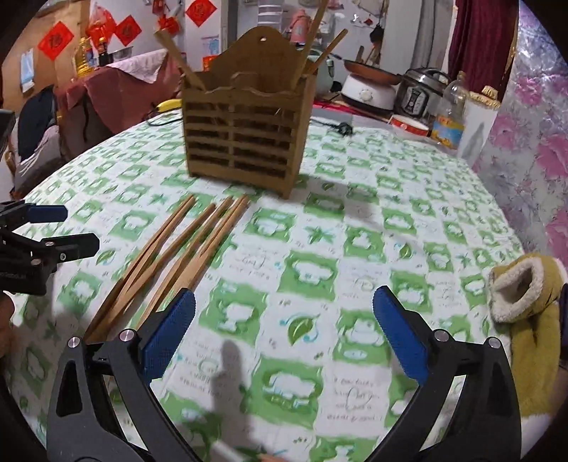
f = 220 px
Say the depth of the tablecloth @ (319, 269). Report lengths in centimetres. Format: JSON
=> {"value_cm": 17.5}
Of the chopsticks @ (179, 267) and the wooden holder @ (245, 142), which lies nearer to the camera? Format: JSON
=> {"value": "chopsticks"}
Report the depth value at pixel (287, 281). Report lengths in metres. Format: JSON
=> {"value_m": 0.165}
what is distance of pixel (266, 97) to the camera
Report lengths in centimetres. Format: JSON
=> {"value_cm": 18.1}
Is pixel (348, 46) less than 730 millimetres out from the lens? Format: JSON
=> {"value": false}
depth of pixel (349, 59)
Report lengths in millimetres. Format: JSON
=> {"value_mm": 1704}
